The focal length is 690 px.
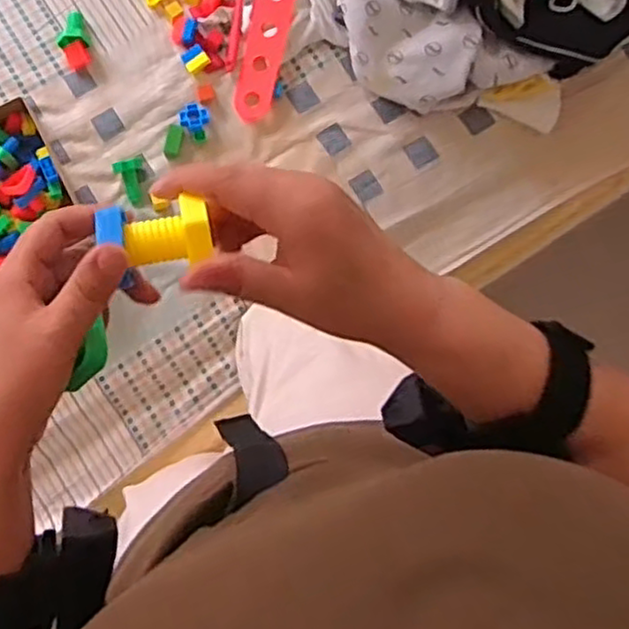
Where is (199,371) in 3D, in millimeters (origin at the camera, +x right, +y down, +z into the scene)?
(-157, 71, 926)

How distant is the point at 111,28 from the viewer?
0.881 metres

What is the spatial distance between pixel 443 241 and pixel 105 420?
0.502 meters

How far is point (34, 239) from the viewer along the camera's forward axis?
1.102ft

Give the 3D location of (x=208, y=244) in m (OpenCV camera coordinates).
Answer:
(-0.054, -0.035, 0.340)

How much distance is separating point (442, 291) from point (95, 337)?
0.174 metres

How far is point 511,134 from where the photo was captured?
0.986 meters

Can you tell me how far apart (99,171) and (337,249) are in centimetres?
63.2

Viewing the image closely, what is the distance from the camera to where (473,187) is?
987 mm

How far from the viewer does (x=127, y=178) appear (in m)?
0.875

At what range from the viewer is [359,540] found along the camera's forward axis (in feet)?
0.944

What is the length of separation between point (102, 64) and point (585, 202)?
2.226 feet

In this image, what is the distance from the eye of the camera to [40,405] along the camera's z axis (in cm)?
32.8

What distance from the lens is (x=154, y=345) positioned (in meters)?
0.895

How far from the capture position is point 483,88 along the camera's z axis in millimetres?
925

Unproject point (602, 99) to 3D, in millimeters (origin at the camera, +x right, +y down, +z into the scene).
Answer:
(382, -305, 1024)

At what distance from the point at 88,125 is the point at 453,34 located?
1.609 feet

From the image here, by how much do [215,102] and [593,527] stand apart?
0.757m
